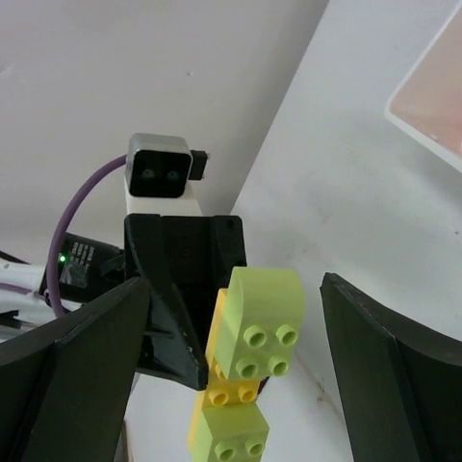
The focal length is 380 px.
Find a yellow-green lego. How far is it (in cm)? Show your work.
Position in the image: (262, 317)
Edge pixels: (247, 380), (273, 268)
Span in the image = sqrt((273 - 247)^2 + (380 - 268)^2) = 115 px
Physical span: about 5.2 cm
Distance = focal length * physical span / span in the image = 380 * 5.2 / 115 = 17.2 cm
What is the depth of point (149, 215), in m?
0.26
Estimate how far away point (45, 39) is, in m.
0.61
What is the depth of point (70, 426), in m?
0.08
